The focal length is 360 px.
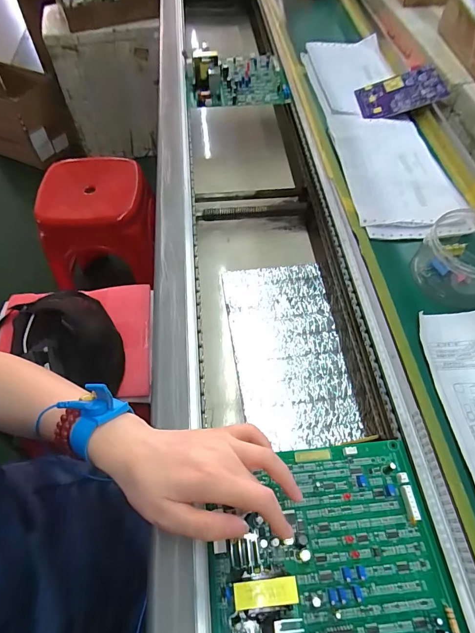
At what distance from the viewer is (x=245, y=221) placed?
64.0 cm

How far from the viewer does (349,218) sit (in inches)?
19.08

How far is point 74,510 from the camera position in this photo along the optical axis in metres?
0.38

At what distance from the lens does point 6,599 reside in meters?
0.23

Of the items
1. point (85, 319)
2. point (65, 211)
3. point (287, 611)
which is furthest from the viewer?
point (65, 211)

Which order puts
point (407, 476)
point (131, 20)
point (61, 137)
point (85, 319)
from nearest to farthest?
point (407, 476)
point (85, 319)
point (131, 20)
point (61, 137)

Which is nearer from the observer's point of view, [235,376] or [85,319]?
[235,376]

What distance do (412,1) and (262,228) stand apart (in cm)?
60.1

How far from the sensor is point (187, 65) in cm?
74.0

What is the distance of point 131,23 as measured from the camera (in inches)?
60.88

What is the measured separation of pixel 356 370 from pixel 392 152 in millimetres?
327

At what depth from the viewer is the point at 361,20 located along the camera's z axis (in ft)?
3.23

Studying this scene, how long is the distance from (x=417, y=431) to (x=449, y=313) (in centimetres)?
14.9

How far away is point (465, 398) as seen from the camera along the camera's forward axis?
1.124 feet

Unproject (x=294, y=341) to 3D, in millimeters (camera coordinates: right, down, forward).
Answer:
(80, 40, 504)

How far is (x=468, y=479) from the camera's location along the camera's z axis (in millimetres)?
298

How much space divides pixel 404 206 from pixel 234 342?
0.948 feet

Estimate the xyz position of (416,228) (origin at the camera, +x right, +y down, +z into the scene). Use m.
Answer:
(0.228, -0.108, 0.478)

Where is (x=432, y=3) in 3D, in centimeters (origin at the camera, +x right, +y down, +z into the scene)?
(39.9, -63.1, 81.5)

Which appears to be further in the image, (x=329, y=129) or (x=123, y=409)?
(x=329, y=129)

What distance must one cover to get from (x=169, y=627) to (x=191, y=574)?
3.6cm

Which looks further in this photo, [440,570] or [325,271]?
[325,271]

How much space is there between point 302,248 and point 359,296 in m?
0.22
